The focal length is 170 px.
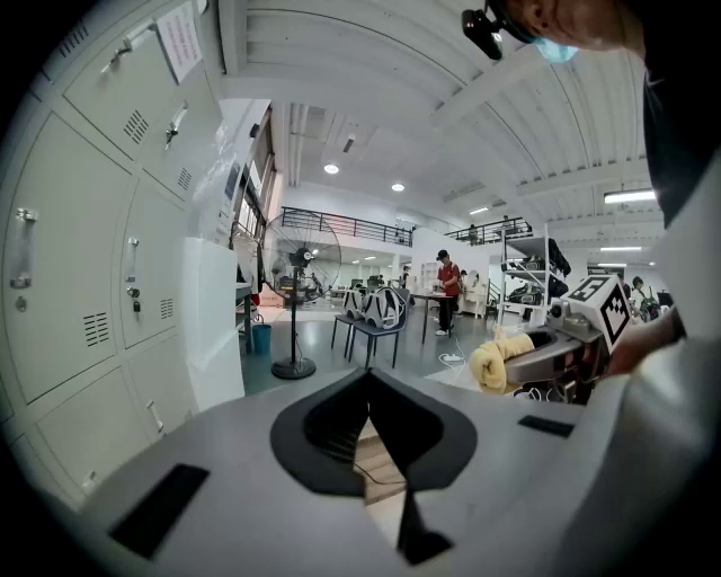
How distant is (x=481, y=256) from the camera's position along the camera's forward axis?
529.3 centimetres

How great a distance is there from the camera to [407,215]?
19.950ft

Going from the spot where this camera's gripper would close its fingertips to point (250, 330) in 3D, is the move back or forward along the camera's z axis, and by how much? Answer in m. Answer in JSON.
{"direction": "forward", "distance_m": 1.616}

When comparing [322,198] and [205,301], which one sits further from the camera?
[322,198]

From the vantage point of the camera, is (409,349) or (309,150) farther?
(309,150)

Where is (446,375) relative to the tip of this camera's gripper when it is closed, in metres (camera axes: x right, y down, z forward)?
(0.840, 0.866, 1.424)

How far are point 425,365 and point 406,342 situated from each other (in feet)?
2.54

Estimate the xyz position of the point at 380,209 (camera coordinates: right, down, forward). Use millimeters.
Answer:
(591, -2862, 5921)

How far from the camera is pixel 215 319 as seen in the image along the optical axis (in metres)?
0.69

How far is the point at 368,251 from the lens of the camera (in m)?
5.64

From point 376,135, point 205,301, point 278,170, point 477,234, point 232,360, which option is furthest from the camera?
point 477,234

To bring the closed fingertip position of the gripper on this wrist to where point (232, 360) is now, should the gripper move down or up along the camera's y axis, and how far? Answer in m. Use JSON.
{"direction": "down", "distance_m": 0.394}

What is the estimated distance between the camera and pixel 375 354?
6.721 ft

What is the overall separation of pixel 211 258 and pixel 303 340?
1.94 metres

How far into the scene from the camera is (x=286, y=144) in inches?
147.18

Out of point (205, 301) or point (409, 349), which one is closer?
point (205, 301)

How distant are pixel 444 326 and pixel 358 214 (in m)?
4.63

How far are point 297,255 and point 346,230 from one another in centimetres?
447.7

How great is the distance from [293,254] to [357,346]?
1.49 metres

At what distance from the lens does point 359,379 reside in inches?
3.74

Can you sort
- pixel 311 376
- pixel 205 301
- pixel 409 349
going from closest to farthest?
pixel 205 301 → pixel 311 376 → pixel 409 349

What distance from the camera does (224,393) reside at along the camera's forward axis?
26.03 inches

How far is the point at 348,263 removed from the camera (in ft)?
18.30

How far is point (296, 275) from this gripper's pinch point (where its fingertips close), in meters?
1.49

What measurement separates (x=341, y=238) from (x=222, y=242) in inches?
166.49

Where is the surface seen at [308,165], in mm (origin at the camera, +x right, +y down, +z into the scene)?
(-1832, -3985, 4725)

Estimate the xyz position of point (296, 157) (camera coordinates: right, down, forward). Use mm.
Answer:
(-2048, -3950, 4245)
